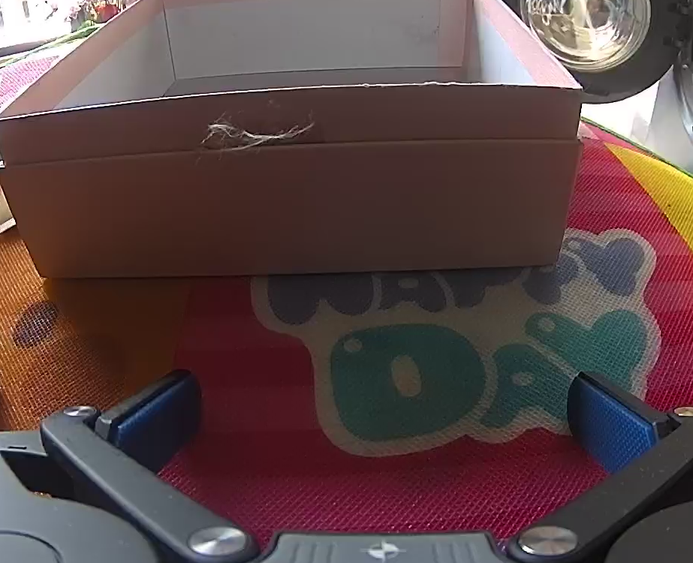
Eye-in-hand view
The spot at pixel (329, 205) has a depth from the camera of 6.7 inches.
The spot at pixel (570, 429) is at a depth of 5.5 inches.
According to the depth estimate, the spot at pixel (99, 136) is 6.1 inches from the camera.
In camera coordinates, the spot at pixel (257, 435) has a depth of 5.7 inches.
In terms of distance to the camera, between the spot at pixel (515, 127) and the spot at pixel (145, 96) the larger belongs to the spot at pixel (145, 96).
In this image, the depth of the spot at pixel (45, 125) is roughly 6.1 inches.
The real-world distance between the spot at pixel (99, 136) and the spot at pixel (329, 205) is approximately 3.0 inches.
